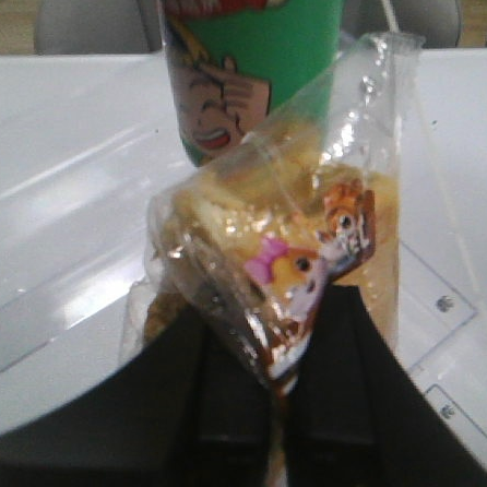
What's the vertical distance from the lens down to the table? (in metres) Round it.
Approximately 0.37 m.
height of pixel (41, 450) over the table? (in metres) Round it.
Approximately 0.30 m.
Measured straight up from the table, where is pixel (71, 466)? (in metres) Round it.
Approximately 0.30 m.
